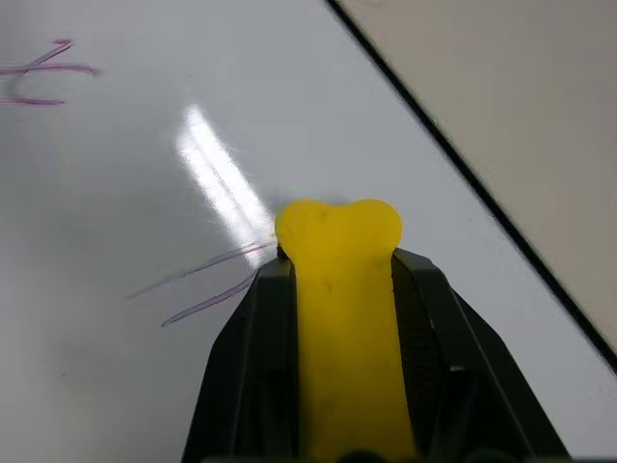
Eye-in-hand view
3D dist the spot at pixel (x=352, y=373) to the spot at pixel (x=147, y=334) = 59 mm
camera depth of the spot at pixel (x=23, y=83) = 122 mm
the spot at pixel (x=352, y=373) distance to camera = 81 mm
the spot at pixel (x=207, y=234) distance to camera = 116 mm
